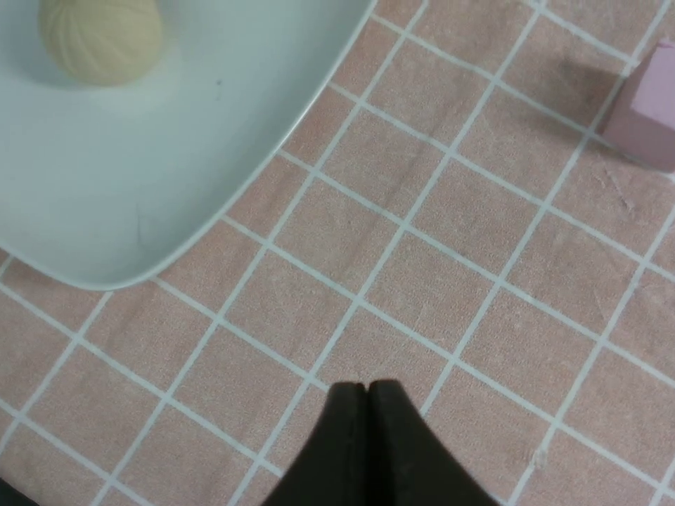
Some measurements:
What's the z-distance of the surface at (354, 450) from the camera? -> roughly 8.9 cm
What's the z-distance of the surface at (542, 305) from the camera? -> roughly 27.6 cm
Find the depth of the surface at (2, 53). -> roughly 30.5 cm
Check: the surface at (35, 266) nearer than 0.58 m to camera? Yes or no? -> yes
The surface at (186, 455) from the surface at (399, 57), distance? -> roughly 20.3 cm
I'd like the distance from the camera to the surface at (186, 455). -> roughly 27.0 cm
